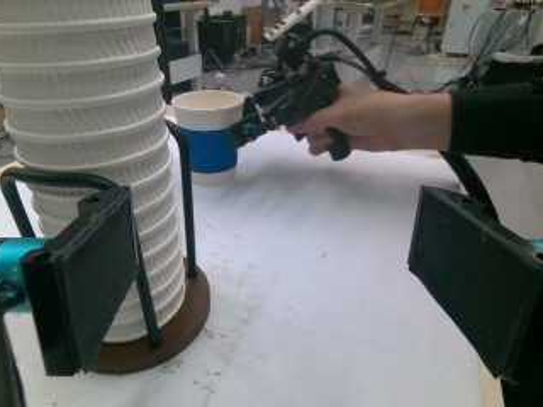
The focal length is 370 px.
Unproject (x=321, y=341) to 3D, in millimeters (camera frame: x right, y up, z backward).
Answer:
(32, -90, -243)

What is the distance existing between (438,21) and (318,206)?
19.326 ft

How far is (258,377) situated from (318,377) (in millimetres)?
35

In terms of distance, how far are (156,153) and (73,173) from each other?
0.136 ft

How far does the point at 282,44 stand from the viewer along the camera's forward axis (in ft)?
1.241

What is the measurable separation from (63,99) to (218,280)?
182 millimetres

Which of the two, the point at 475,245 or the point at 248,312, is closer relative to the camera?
the point at 475,245

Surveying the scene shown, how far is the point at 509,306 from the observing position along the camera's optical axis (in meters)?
0.071

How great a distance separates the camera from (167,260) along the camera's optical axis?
0.706ft

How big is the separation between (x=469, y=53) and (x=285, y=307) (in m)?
3.037

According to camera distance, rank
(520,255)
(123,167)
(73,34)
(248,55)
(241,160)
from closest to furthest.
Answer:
(520,255) → (73,34) → (123,167) → (241,160) → (248,55)

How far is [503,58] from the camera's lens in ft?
7.814

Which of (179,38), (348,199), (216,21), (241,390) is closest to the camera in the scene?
(241,390)

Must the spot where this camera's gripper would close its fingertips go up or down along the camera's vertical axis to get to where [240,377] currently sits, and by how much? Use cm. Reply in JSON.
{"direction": "down", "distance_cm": 9.6}

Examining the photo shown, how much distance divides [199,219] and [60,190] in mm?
198

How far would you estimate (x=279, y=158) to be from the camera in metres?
0.494

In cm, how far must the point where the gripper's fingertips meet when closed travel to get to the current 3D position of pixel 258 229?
23.7

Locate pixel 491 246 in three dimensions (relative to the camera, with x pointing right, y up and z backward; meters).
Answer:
(0.043, -0.008, -0.075)

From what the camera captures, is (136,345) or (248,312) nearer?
(136,345)

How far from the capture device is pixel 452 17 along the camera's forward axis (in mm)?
4663

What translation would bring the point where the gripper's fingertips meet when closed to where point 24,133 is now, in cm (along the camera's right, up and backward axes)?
(-10.9, 3.9, -3.9)

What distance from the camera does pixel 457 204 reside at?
0.088 m

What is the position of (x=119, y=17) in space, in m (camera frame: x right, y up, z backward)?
(-0.062, 0.076, -0.145)

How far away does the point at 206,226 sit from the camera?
0.351 m

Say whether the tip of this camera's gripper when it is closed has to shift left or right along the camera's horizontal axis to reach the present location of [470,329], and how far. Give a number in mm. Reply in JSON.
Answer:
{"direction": "right", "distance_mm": 42}

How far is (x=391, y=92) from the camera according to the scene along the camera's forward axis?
38.6 centimetres

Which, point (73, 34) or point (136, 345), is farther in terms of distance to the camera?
point (136, 345)
